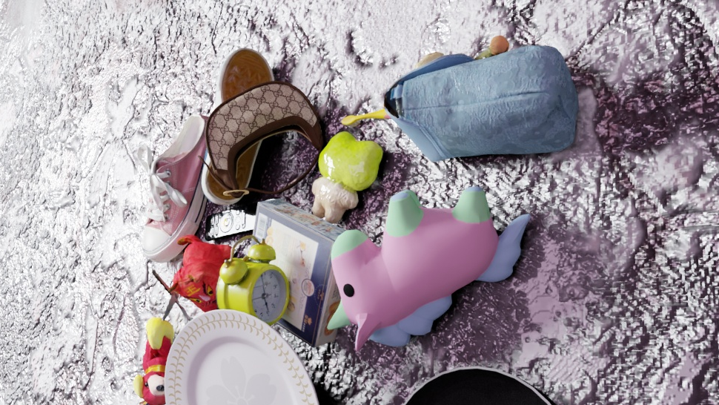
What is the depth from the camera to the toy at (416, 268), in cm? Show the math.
Opposite edges: (356, 336), (530, 215)
True span across the view ≈ 23.0 cm
Span in pixels = √((530 − 356)² + (336 − 215)²) = 212 px
Focal length ≈ 680 px
Distance from the camera = focal length × true span / span in pixels = 680 × 23.0 / 212 = 73.8 cm
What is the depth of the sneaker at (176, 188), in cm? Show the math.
Opposite edges: (204, 117), (150, 260)
True span across the view ≈ 23.2 cm
Span in pixels = √((204 − 150)² + (260 − 117)²) = 153 px
Distance from the camera = focal length × true span / span in pixels = 680 × 23.2 / 153 = 103.1 cm
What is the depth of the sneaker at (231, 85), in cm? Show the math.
Opposite edges: (251, 49), (221, 205)
True span across the view ≈ 23.2 cm
Span in pixels = √((251 − 221)² + (205 − 49)²) = 159 px
Distance from the camera = focal length × true span / span in pixels = 680 × 23.2 / 159 = 99.2 cm
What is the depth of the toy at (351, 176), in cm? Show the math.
Opposite edges: (351, 133), (319, 217)
True span across the view ≈ 11.5 cm
Span in pixels = √((351 − 319)² + (217 − 133)²) = 90 px
Distance from the camera = focal length × true span / span in pixels = 680 × 11.5 / 90 = 86.9 cm
